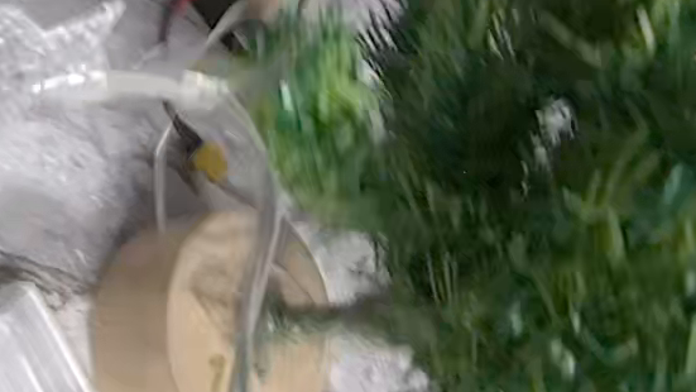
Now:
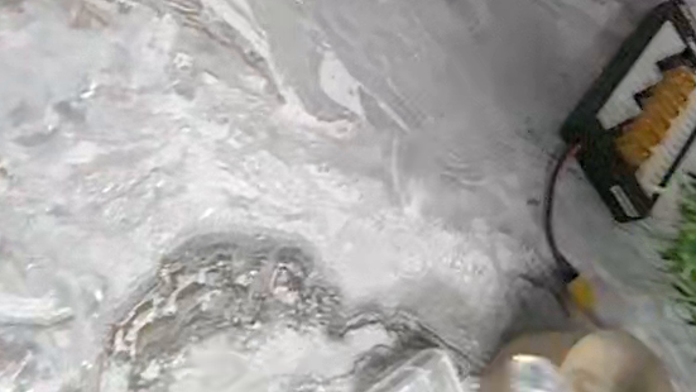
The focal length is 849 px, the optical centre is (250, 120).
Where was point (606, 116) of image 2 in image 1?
out of view
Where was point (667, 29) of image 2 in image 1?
out of view
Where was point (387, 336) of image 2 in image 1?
out of view
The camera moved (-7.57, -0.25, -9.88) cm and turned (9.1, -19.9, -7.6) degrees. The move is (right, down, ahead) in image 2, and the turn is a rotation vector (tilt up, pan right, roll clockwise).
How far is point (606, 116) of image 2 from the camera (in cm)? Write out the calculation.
Match in image 1: out of view, so can't triangulate
Depth by eye ≈ 50.8 cm
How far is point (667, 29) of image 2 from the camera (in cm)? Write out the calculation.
Match in image 1: out of view, so can't triangulate
Depth by eye ≈ 55.5 cm
